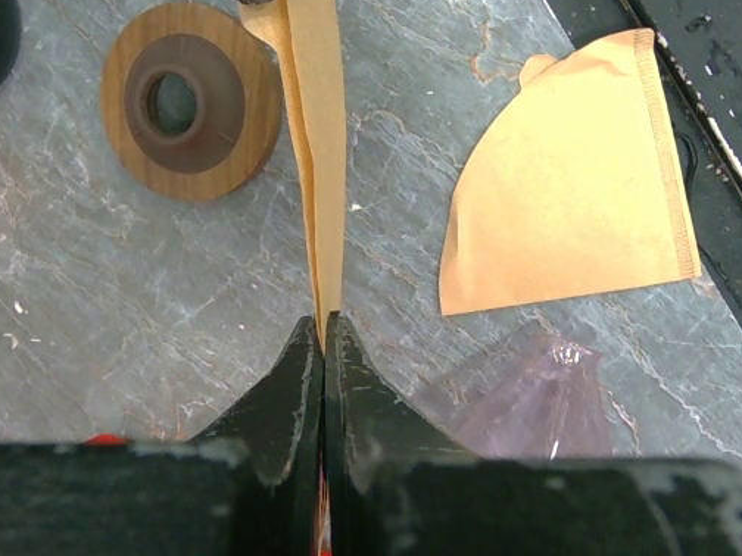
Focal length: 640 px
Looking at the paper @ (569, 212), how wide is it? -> 9.8 centimetres
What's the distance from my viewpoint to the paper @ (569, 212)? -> 29.1 centimetres
